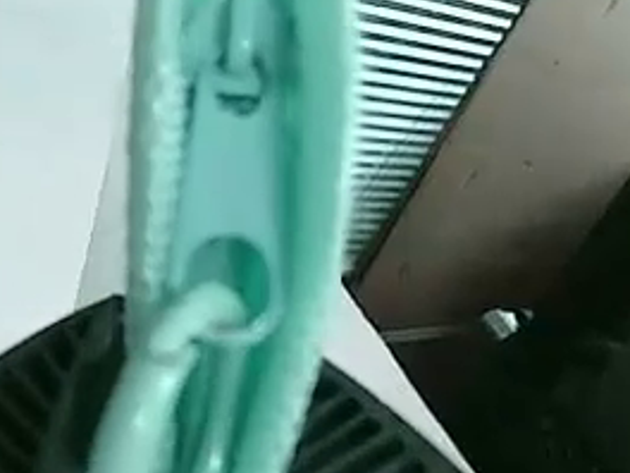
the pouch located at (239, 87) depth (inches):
4.0
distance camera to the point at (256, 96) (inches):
4.0
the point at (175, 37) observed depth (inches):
4.0
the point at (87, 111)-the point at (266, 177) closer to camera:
point at (266, 177)
